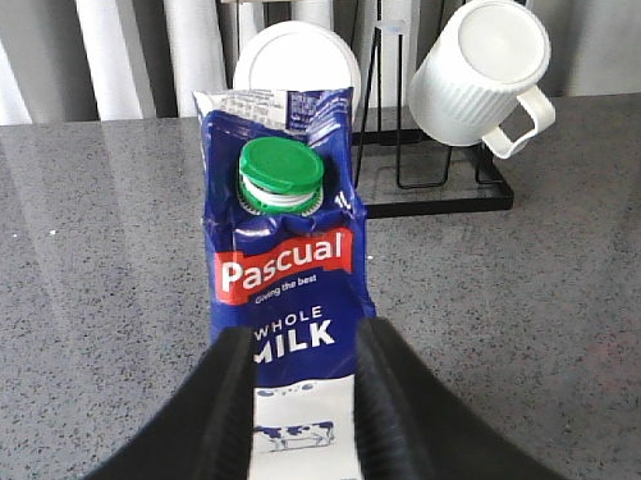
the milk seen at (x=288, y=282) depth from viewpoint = 227 mm
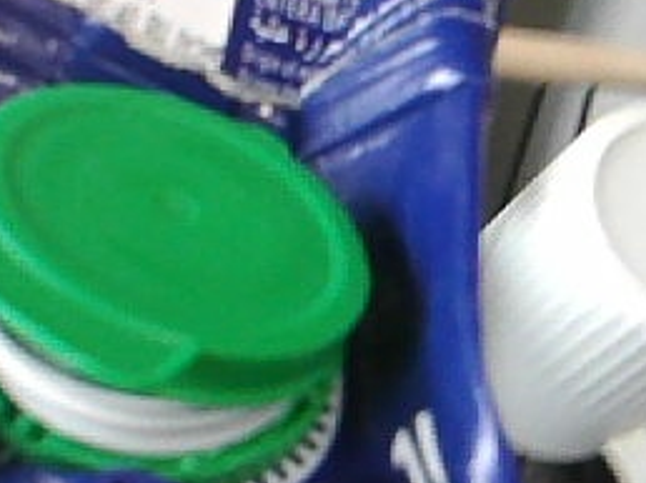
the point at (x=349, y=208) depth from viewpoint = 93 mm
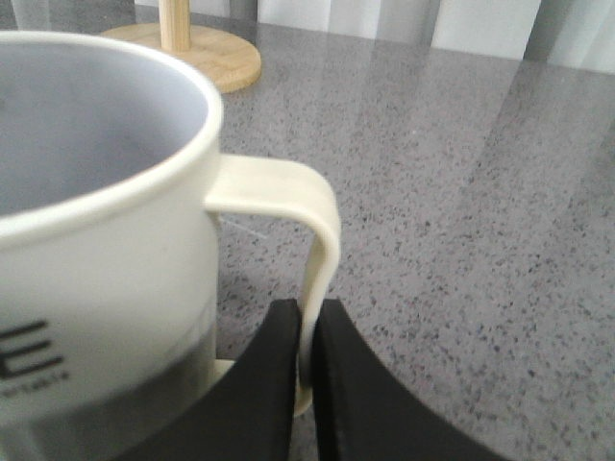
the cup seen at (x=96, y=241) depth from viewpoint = 70 mm
